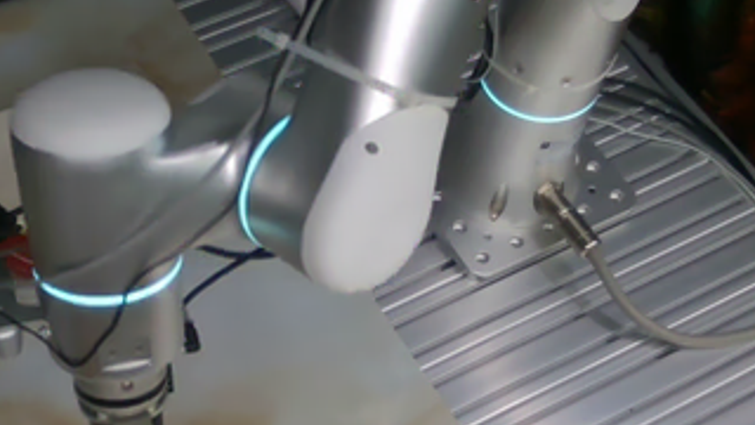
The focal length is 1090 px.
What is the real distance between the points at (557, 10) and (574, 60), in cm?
6.0
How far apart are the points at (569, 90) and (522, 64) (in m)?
0.056
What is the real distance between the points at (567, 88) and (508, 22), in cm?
8.8
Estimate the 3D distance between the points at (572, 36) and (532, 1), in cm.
4.8
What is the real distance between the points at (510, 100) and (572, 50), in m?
0.088
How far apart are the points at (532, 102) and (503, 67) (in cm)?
4.5
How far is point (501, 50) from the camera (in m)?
1.042
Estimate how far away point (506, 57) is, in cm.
104.1
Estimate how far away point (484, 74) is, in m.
1.087
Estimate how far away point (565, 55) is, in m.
1.005
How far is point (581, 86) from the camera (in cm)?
104.8
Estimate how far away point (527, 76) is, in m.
1.039
